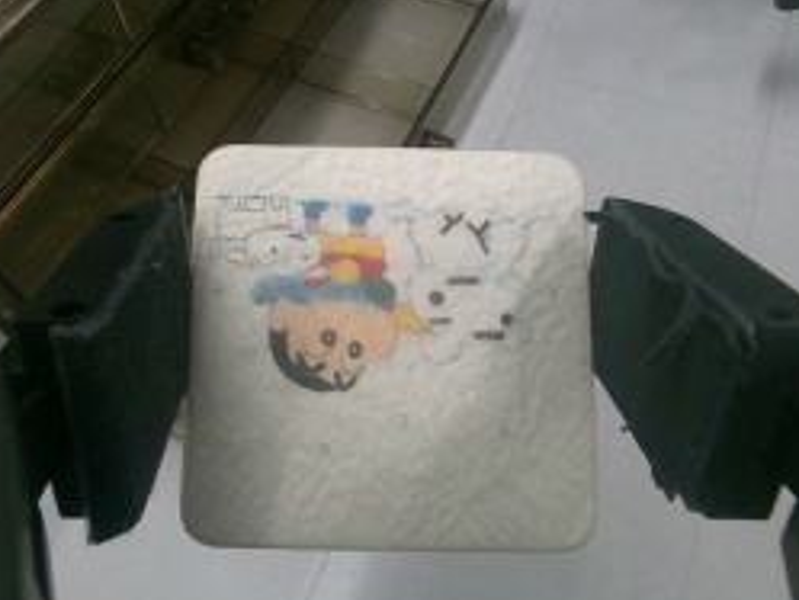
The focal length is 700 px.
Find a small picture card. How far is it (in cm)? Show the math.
Pixel: (393, 389)
Edges: (389, 149), (389, 547)
Span in pixels = 547 - 149 = 398 px
Actual span: about 5.1 cm
Distance from the camera = focal length * actual span / span in pixels = 700 * 5.1 / 398 = 9.0 cm
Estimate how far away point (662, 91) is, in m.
0.279
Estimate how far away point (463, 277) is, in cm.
8.9
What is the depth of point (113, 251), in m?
0.083
